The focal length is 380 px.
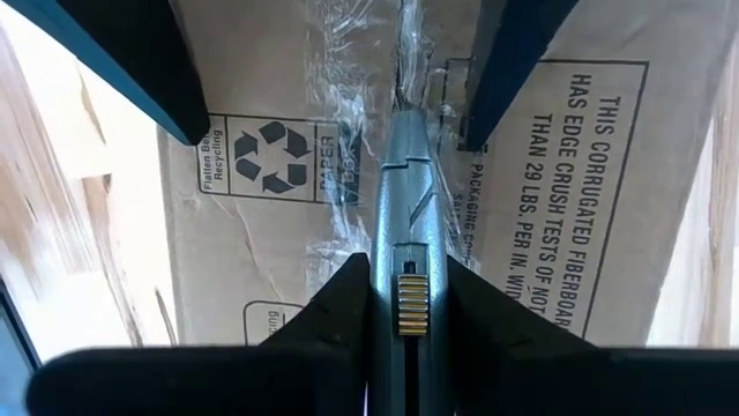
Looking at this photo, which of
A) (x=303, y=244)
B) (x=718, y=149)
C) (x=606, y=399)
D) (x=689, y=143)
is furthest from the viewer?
(x=718, y=149)

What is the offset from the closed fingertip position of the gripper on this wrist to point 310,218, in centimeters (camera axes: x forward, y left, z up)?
(2.1, 3.1, 1.5)

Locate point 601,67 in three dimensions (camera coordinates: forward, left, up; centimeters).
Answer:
(10.0, -6.3, 3.8)

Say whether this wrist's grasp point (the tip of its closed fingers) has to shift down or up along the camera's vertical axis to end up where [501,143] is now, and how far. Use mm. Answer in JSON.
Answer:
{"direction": "up", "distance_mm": 37}

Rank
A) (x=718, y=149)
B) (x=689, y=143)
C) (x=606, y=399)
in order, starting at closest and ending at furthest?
(x=606, y=399) < (x=689, y=143) < (x=718, y=149)

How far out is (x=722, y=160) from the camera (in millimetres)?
213

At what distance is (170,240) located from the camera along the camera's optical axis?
13.8 cm

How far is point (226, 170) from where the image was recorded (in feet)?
0.420

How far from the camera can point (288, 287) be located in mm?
139

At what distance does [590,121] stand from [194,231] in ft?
0.439

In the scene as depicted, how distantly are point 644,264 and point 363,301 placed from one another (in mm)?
93

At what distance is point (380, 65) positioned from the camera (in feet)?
0.367

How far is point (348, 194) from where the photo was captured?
0.125 m

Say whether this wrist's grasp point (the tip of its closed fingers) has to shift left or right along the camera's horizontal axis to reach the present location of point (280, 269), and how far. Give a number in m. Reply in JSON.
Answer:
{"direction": "left", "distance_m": 0.043}

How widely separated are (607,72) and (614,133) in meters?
0.017

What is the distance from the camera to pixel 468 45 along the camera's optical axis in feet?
0.349

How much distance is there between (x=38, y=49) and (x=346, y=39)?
265 mm

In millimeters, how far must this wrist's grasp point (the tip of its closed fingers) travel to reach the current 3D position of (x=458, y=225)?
26

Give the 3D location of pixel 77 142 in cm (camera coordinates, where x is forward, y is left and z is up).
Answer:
(26.7, 21.0, 4.7)

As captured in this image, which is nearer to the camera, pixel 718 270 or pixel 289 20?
pixel 289 20

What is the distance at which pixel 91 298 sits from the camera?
30.4 centimetres

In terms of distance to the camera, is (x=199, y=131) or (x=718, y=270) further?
(x=718, y=270)

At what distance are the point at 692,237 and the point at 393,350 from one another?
24.5cm

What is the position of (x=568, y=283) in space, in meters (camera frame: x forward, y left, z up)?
(0.118, -0.064, -0.024)

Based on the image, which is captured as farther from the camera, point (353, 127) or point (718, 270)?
point (718, 270)

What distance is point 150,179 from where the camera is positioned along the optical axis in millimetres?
268
